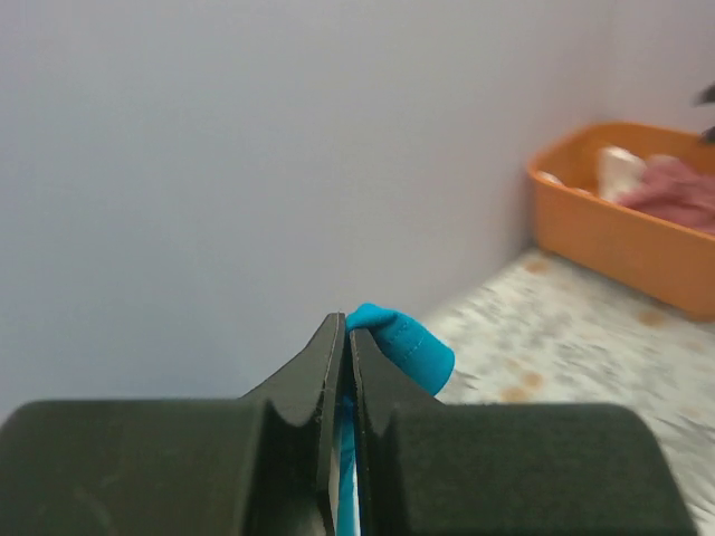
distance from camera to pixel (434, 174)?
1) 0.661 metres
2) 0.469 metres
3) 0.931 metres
1

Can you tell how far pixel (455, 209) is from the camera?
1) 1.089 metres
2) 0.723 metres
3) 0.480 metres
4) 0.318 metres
2

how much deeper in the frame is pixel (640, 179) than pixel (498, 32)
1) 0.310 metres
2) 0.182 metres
2

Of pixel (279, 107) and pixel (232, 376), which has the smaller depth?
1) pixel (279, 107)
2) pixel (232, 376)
1

